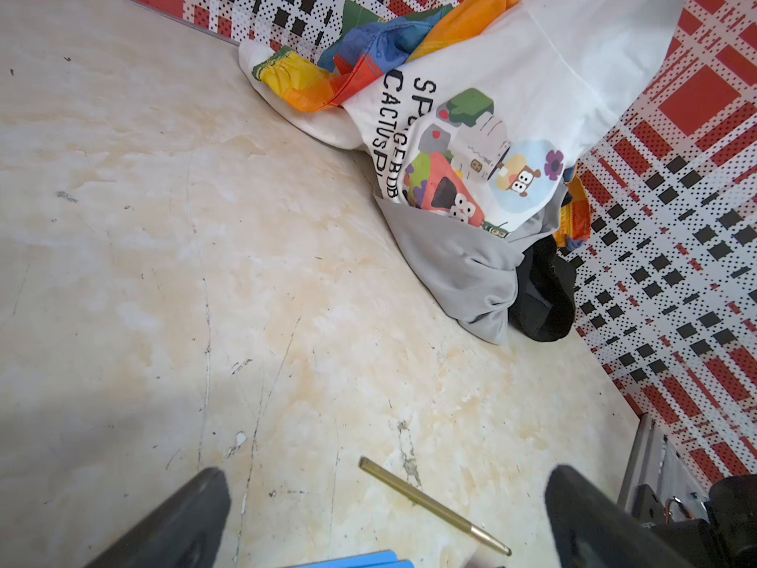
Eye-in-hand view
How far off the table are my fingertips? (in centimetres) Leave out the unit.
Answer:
13.2
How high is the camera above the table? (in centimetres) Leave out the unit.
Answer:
21.8
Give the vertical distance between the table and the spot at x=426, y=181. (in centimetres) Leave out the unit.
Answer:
7.1
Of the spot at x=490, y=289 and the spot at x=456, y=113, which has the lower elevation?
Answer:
spot at x=490, y=289
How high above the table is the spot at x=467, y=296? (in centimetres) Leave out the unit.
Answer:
3.1
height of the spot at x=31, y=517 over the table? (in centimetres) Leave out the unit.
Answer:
0.0
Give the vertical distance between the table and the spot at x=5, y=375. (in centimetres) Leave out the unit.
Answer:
0.0
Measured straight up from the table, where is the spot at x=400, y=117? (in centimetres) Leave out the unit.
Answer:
9.4
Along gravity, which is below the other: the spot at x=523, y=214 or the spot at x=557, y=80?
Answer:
spot at x=523, y=214
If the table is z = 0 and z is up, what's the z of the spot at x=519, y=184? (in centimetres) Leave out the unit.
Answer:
13.9
